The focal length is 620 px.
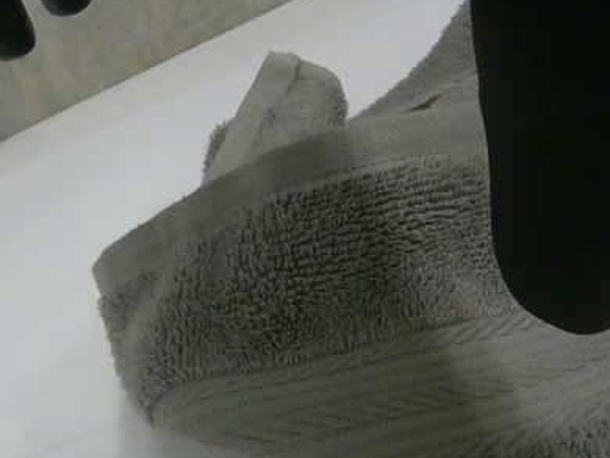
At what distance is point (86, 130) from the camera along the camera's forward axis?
0.579m

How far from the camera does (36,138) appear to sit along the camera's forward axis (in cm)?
63.2

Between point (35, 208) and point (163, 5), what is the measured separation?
322 mm

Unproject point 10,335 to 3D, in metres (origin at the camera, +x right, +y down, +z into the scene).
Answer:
(-0.152, 0.055, 0.308)

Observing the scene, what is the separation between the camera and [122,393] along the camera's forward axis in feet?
0.771

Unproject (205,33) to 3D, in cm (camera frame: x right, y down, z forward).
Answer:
(-11.4, -22.5, 68.9)

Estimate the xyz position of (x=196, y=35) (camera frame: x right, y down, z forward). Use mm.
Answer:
(-125, -223, 687)

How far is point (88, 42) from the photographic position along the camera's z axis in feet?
2.180

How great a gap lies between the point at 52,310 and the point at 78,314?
0.025 metres

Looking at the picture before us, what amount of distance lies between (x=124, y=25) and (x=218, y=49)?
0.116 metres

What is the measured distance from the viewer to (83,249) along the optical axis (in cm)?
35.8

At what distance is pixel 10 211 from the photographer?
18.51 inches

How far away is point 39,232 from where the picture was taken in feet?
1.338

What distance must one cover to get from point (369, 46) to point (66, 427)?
0.365 metres

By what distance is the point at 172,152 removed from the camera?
434 mm

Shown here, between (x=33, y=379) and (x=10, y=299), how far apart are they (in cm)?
9.5

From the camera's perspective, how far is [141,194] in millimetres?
392
